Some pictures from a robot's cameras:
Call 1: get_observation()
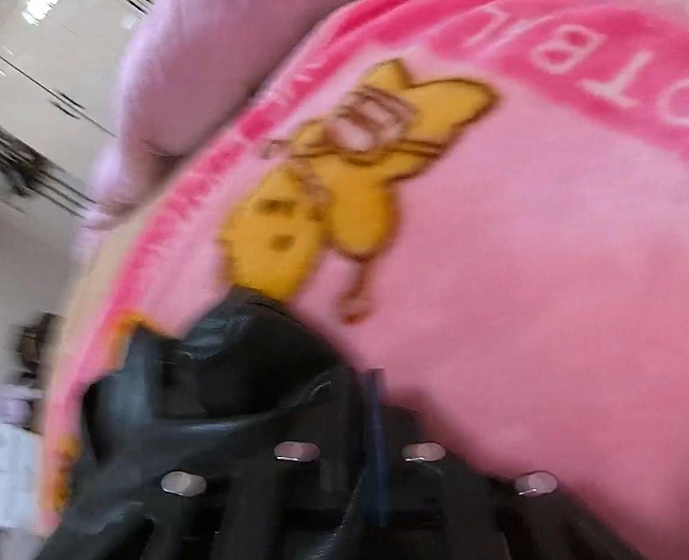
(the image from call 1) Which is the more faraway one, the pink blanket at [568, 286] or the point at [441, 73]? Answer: point at [441, 73]
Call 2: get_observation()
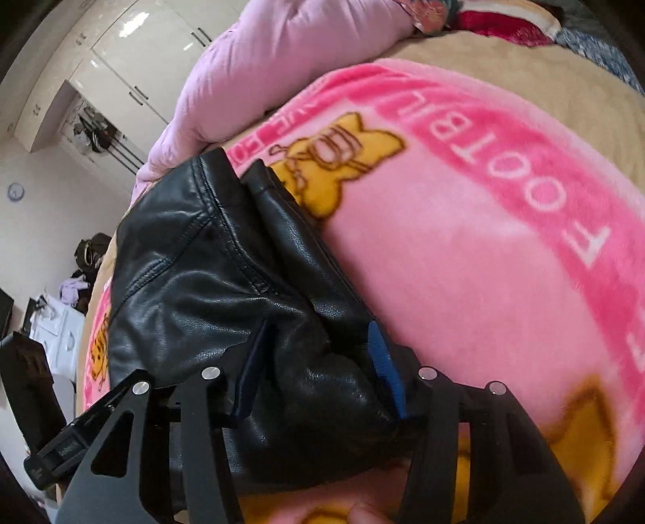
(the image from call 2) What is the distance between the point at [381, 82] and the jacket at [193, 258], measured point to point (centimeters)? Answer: 36.1
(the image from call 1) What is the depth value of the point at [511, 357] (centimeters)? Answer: 10.7
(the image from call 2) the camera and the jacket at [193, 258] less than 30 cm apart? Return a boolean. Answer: true
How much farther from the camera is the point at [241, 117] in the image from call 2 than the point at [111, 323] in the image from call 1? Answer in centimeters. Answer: 8.9
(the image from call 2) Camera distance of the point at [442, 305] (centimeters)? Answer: 12.6
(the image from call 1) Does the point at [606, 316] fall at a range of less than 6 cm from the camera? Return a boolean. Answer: false
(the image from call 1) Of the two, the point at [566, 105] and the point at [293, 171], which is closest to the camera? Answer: point at [566, 105]
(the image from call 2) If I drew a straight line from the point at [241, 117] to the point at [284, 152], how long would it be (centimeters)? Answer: 34.8
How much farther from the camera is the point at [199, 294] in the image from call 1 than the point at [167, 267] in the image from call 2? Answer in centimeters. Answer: 13.4
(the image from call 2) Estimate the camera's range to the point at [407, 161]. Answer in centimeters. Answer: 19.3
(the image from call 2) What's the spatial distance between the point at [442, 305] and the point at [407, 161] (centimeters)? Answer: 13.1
